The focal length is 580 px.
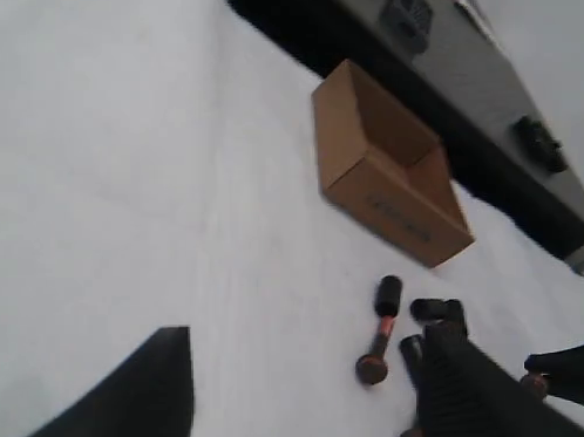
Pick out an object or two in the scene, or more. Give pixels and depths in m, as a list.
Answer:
- bolt [375, 355]: 0.363 m
- sleeve [389, 292]: 0.420 m

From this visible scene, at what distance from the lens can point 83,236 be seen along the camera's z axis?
27.5 centimetres

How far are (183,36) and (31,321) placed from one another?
0.272 metres

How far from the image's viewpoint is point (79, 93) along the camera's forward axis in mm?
326

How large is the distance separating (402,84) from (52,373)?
0.529 metres

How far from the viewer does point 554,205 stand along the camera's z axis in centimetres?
83.0

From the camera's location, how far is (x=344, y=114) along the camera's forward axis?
485mm

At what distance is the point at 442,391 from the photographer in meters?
0.102

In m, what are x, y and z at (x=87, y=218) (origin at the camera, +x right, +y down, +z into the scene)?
(-0.099, 0.000, 0.282)

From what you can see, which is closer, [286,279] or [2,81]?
[2,81]

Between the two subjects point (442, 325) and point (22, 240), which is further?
point (442, 325)

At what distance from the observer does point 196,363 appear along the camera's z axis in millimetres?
279

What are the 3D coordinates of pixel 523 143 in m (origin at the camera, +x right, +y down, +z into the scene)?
(0.342, -0.111, 0.855)

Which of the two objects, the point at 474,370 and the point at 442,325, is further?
the point at 442,325

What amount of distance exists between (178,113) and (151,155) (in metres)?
0.054

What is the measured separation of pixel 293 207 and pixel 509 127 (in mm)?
557

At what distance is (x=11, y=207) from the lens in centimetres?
25.6

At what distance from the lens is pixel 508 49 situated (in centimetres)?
132.8
